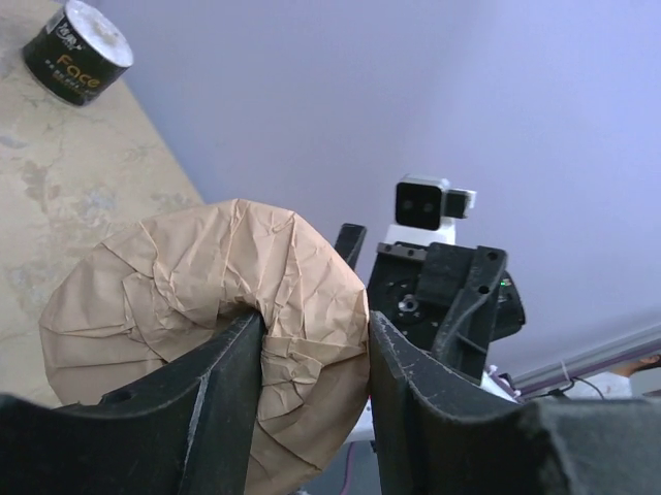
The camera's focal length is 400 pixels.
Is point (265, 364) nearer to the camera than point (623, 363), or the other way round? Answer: point (265, 364)
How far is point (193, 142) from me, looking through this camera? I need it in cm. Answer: 79.5 centimeters
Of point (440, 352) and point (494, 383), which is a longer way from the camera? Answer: point (494, 383)
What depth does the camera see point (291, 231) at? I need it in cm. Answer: 14.2 centimeters
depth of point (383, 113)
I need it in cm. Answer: 71.1 centimeters
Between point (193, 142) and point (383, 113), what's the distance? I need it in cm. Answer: 37.7 centimeters
